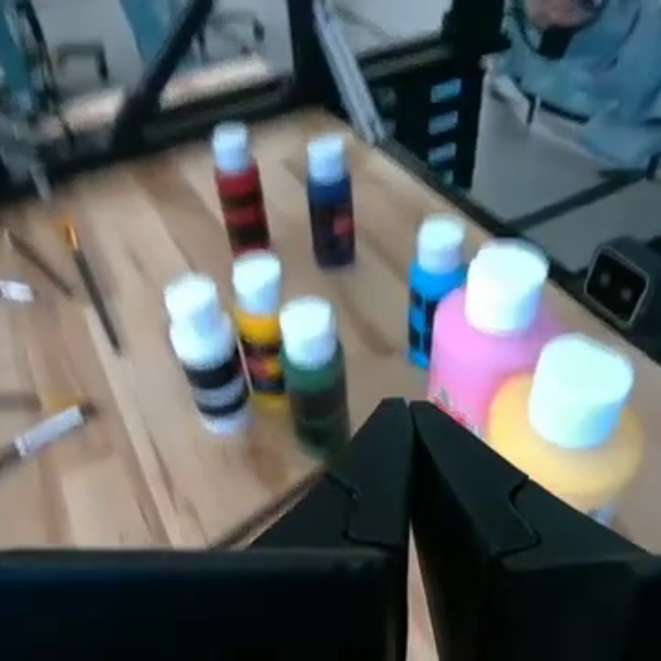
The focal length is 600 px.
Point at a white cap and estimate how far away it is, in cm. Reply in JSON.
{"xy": [582, 377], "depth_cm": 17.4}
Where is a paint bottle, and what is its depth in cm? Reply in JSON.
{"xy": [202, 342], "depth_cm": 31.4}
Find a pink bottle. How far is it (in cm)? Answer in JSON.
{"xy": [496, 324], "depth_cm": 21.6}
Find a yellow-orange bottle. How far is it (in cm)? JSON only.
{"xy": [256, 267], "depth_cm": 32.1}
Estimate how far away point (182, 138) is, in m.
0.627
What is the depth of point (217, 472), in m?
0.345
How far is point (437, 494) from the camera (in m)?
0.080
